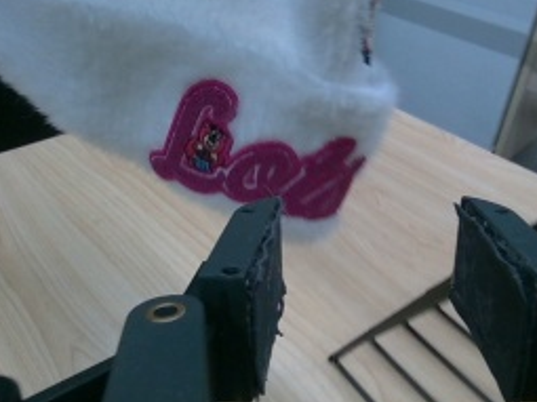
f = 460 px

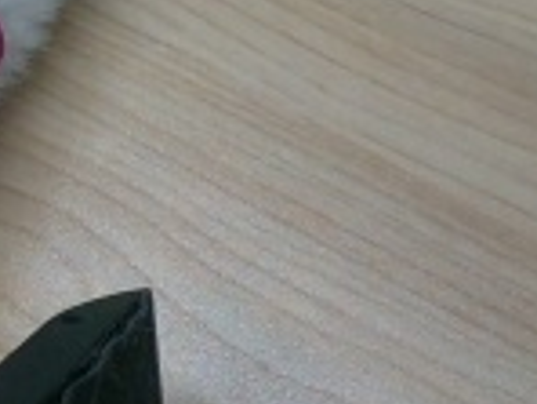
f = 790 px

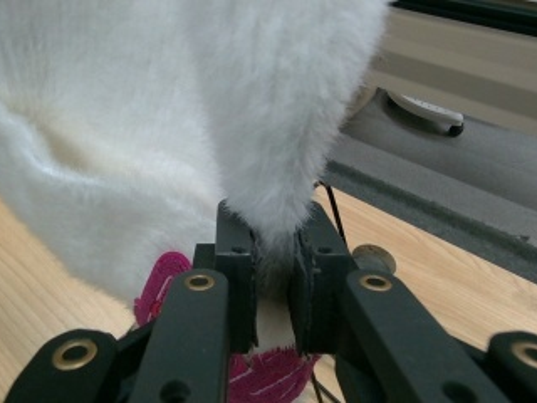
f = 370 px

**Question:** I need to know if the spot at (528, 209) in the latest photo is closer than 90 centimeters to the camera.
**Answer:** No.

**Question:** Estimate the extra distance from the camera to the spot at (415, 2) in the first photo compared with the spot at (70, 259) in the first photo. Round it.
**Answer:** Around 110 centimeters, I think.

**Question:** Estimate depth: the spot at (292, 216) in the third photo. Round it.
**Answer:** I'd say 9 centimeters.

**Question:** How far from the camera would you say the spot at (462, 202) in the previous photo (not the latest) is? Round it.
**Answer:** Depth: 12 centimeters.

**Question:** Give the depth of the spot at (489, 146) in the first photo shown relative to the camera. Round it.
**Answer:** Its depth is about 148 centimeters.

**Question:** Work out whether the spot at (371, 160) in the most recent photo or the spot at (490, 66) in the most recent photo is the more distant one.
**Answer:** Farther: the spot at (371, 160) in the most recent photo

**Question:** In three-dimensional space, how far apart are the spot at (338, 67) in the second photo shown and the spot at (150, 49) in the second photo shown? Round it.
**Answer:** approx 3 centimeters

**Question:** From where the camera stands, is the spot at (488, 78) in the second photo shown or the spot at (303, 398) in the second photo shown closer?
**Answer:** The closer one is the spot at (303, 398) in the second photo shown.

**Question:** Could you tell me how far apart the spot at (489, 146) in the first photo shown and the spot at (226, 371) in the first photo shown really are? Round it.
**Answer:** They're about 161 centimeters apart.

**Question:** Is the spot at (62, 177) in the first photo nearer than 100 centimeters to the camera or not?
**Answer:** Yes.

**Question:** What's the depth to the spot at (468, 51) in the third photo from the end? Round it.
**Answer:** Around 141 centimeters.

